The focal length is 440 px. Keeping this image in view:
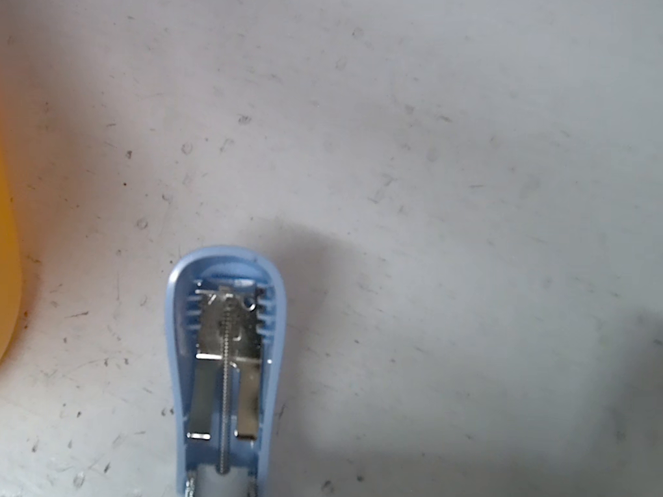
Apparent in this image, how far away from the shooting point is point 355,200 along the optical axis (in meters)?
0.15

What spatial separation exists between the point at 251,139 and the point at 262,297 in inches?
2.52

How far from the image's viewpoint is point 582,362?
0.465 ft

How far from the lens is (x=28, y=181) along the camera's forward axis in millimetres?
134

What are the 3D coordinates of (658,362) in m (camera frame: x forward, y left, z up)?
(0.145, -0.090, -0.032)

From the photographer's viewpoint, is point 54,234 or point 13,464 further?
point 54,234

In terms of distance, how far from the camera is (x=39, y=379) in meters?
0.12

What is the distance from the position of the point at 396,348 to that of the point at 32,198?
0.415ft

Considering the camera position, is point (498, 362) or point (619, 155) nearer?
point (498, 362)

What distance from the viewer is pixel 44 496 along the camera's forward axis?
0.348ft

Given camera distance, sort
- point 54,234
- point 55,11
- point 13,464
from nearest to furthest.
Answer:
point 13,464
point 54,234
point 55,11

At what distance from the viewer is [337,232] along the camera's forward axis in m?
0.14

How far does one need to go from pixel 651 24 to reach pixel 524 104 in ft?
0.17

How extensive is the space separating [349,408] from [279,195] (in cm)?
6.6

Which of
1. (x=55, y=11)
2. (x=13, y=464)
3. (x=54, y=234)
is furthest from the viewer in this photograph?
(x=55, y=11)

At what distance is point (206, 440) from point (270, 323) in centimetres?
3.2

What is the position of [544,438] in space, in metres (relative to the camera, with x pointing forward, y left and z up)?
(0.133, -0.057, -0.050)

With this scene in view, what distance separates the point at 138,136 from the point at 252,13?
60 millimetres

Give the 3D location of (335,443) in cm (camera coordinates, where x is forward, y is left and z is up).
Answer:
(12.4, -0.1, -5.2)

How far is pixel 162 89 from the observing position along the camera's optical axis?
15.1cm

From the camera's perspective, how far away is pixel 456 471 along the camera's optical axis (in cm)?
12.7

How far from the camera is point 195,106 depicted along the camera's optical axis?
150mm
